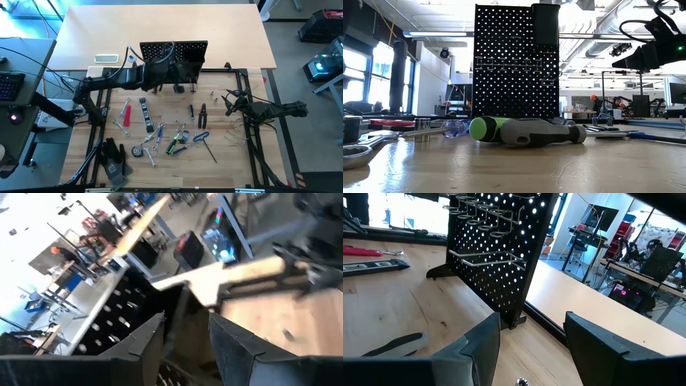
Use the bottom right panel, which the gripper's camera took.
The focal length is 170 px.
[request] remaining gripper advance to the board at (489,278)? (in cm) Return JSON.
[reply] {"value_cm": 27.3}
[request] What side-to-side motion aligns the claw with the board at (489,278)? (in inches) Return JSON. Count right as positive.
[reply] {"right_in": -2.9}
